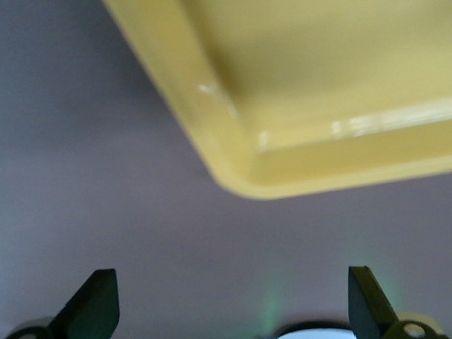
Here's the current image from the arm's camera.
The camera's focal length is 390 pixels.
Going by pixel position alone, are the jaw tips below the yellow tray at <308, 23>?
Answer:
Yes
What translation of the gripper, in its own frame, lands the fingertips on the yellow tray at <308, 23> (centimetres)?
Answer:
4.0 to the right; 11.4 up; 7.9 forward
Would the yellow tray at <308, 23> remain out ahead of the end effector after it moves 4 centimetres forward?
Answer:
Yes
